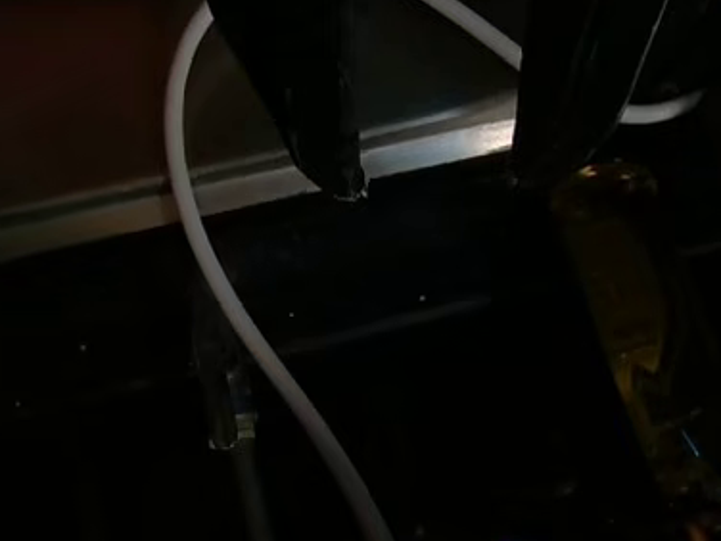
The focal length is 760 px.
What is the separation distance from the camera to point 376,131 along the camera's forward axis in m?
0.445

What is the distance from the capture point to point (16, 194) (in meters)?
0.422

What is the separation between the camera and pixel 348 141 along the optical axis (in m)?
0.093

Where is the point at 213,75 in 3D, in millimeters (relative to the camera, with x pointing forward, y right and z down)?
(455, -87, -115)

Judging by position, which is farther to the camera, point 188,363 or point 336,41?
point 188,363

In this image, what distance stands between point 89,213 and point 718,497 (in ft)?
1.299

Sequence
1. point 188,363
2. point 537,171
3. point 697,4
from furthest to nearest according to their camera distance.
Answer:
point 188,363, point 537,171, point 697,4

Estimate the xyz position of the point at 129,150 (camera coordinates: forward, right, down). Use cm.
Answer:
(43.4, -13.1, -6.8)

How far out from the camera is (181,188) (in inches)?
16.68

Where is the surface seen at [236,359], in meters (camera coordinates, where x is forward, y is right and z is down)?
(0.428, -0.069, 0.050)

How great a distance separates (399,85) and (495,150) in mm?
69

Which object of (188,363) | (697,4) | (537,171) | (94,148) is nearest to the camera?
(697,4)

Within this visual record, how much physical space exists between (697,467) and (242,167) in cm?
32.0

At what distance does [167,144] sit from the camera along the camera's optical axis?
427 millimetres

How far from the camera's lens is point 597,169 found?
1.610ft

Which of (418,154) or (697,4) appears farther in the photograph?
(418,154)

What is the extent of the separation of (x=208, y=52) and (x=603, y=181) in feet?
0.855

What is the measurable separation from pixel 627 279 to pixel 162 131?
30.1 cm

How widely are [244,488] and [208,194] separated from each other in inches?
6.66

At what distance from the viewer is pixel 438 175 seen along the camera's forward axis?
0.470m

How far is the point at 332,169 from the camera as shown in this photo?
0.097 metres

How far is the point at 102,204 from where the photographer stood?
0.428 m
